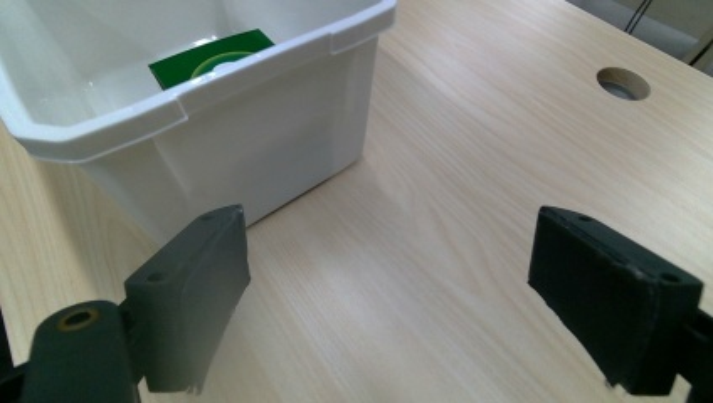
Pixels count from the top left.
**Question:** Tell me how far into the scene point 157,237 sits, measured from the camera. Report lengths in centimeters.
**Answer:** 19.6 centimeters.

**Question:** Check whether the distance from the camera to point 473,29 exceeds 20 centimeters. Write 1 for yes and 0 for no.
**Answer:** 1

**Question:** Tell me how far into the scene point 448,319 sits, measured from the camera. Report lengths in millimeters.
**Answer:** 224 millimeters.

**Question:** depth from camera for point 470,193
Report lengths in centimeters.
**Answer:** 27.6 centimeters.

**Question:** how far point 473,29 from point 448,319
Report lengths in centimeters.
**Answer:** 31.9 centimeters.

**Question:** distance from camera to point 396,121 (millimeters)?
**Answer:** 314 millimeters.

